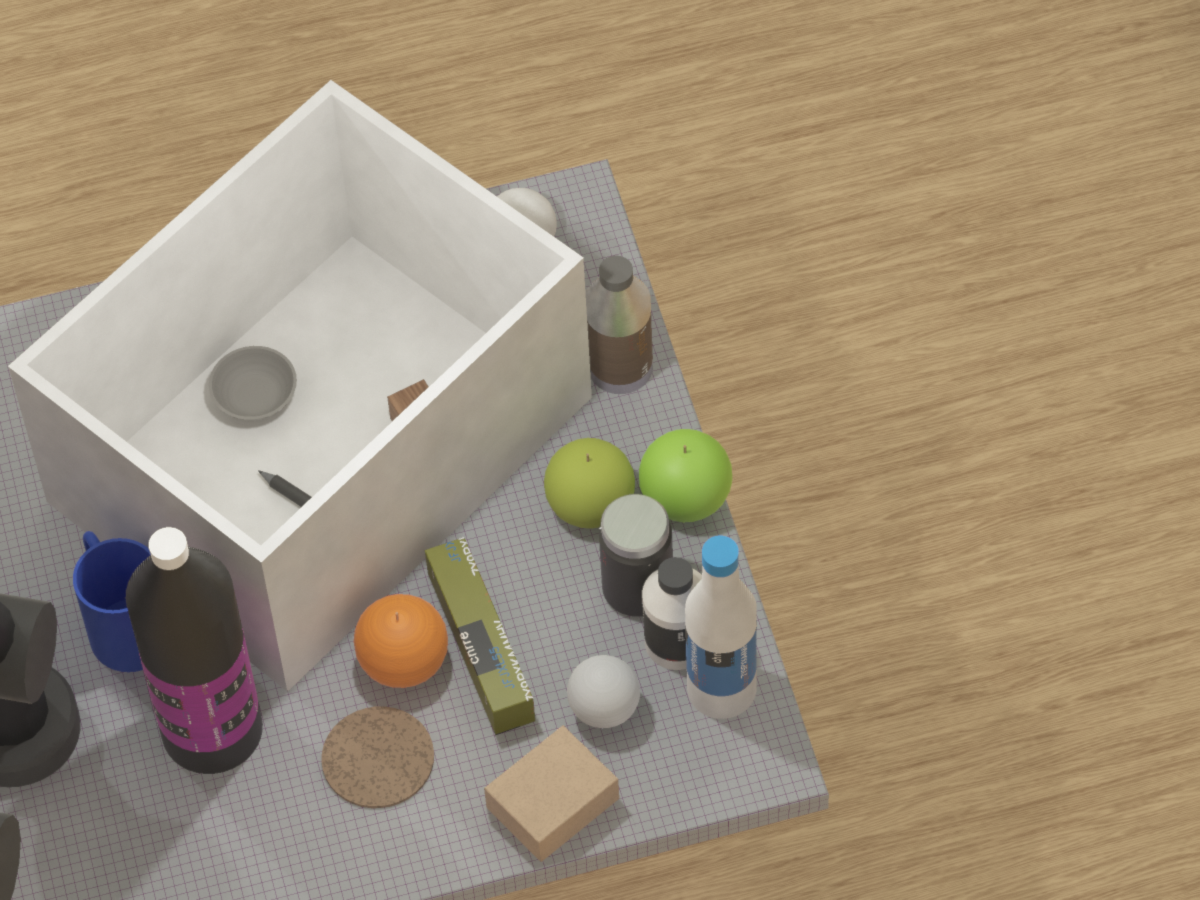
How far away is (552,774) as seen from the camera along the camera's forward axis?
10.957ft

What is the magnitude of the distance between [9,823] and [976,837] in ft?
4.967

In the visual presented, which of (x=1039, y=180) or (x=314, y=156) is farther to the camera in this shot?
(x=1039, y=180)

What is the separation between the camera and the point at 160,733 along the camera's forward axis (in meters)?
3.393

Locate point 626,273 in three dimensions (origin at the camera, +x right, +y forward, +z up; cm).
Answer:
(2.3, 347.1, 15.5)

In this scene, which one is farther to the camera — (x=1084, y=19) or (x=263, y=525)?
(x=1084, y=19)

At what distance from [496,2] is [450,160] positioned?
23.7cm

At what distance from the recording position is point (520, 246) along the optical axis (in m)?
3.447

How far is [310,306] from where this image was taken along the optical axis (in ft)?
11.966

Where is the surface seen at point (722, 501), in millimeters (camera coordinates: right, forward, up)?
(108, 3482, -45)

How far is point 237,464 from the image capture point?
140.04 inches

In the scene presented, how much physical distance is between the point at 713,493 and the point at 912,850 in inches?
29.28

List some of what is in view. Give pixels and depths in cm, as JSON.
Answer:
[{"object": "bottle", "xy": [619, 328], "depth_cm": 349.9}]

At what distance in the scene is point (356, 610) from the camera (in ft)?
11.318

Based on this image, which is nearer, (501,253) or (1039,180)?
(501,253)

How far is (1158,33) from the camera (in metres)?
4.626

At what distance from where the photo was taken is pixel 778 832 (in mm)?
4083

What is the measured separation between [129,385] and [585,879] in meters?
0.840
